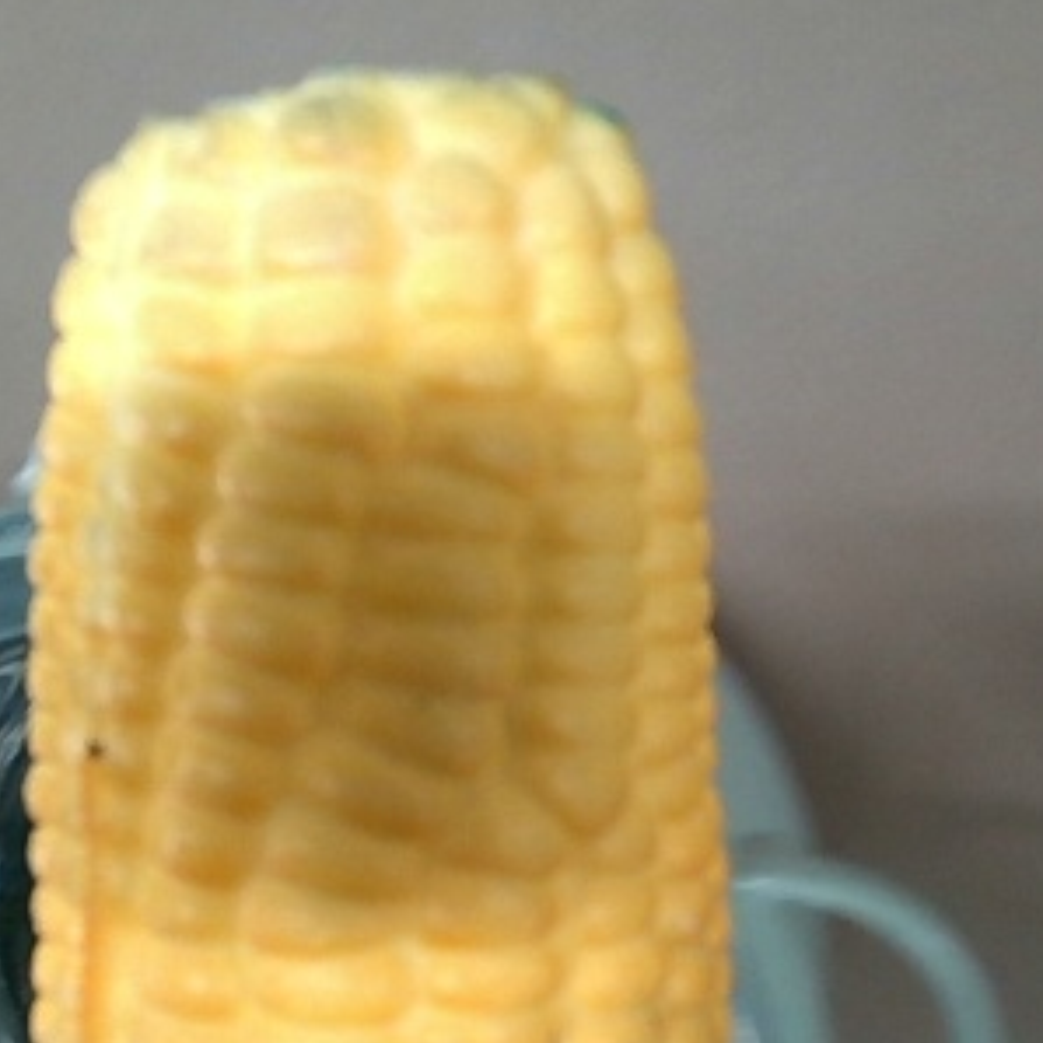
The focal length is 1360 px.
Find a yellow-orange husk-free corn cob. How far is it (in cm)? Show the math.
Location: (372, 789)
Edges: (37, 820), (719, 802)
Size in the image = √((719 - 37)² + (820 - 802)²) = 682 px
Physical size ≈ 4.7 cm
Depth = focal length × physical size / size in the image = 1360 × 4.7 / 682 = 9.4 cm
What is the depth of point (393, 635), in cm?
8.6
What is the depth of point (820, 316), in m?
0.330
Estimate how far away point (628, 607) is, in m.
0.090
